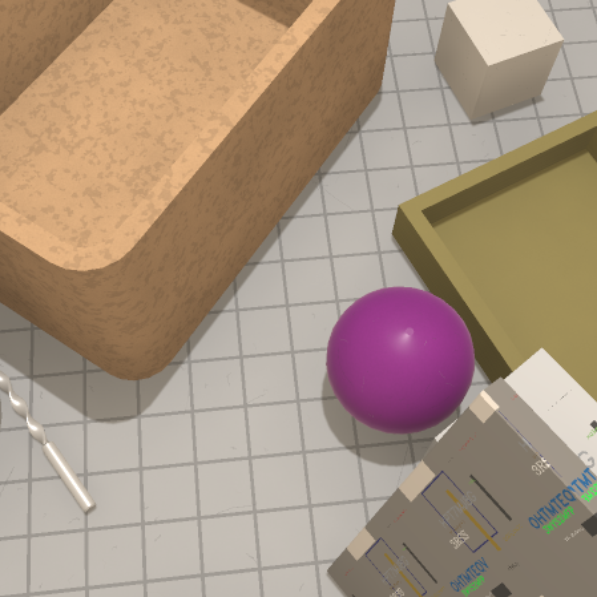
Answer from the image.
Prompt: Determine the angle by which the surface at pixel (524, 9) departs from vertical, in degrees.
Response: 90 degrees

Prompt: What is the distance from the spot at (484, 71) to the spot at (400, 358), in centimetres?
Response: 15.3 centimetres

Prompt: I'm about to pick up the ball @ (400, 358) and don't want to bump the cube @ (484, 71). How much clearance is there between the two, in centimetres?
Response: 11.3 centimetres

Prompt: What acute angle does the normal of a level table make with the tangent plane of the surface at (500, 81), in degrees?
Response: 0 degrees

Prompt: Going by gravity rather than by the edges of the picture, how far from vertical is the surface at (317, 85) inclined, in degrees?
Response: 0 degrees

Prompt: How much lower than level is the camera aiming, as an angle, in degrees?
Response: 65 degrees

